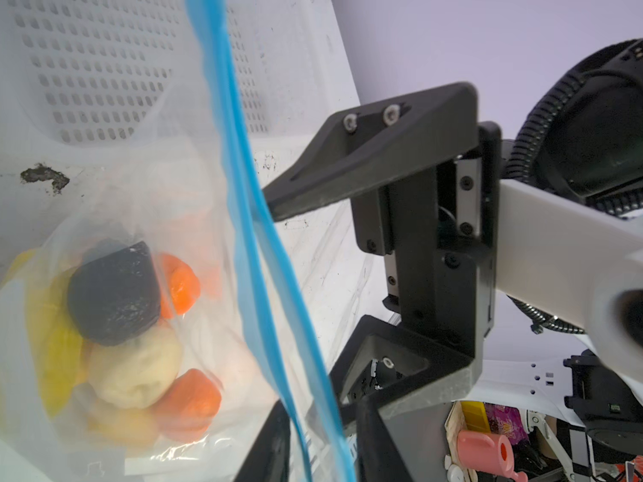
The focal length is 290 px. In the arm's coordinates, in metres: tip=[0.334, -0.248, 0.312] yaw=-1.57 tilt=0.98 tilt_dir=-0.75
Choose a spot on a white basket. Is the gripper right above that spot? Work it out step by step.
White basket: at (74, 66)
Spot straight below the gripper: (117, 347)
Offset right in the image ~ -0.067 m
Offset up in the image ~ 0.254 m
Image right, in the arm's axes = (cos(yaw), sin(yaw)) = (cos(-1.57), sin(-1.57)) = (0.001, -1.000)
Image up, in the arm's axes = (-sin(yaw), cos(yaw)) = (1.000, 0.001)
Move = offset right * image right + offset up * image up = -0.067 * (0.001, -1.000) + 0.254 * (1.000, 0.001) = (0.254, 0.067) m
Goal = tip + move = (0.334, -0.248) + (0.254, 0.067) = (0.588, -0.181) m
Distance to move = sqrt(0.254**2 + 0.067**2) = 0.263 m
Lined up (within 0.02 m)? 0.263 >= 0.02, so no
